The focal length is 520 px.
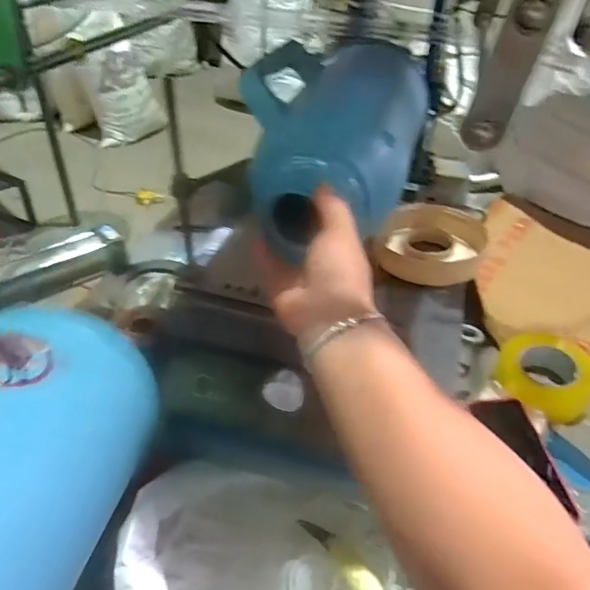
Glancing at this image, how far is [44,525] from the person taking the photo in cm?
24.6

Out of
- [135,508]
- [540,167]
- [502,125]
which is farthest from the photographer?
[540,167]

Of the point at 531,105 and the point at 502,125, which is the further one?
the point at 531,105

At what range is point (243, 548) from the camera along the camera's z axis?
2.347 feet

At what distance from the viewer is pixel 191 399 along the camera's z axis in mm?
654

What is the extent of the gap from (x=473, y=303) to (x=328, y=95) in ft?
1.409

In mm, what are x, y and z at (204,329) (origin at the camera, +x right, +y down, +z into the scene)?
(-111, 42, 641)

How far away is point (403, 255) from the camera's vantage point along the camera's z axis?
73.5cm

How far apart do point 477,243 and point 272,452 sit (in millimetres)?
408

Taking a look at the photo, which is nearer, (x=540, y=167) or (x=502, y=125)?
(x=502, y=125)

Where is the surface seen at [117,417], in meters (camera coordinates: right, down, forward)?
(-0.108, 0.075, 0.317)

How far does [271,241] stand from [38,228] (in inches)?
76.99

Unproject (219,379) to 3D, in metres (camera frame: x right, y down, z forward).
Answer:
(-0.095, 0.107, 0.658)

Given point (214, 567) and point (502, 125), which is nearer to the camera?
point (502, 125)

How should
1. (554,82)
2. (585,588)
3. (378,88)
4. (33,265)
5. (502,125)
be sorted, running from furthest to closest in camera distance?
(554,82), (33,265), (378,88), (502,125), (585,588)

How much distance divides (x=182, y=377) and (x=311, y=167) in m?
0.318

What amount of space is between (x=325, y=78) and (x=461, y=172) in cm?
60.0

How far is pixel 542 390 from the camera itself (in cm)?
71.6

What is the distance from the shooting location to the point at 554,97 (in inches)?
41.82

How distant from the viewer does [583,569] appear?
26.1 centimetres

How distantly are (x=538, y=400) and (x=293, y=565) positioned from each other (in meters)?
0.405

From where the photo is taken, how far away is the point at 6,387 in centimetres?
27.4

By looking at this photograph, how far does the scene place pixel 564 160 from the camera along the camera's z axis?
1.133 metres
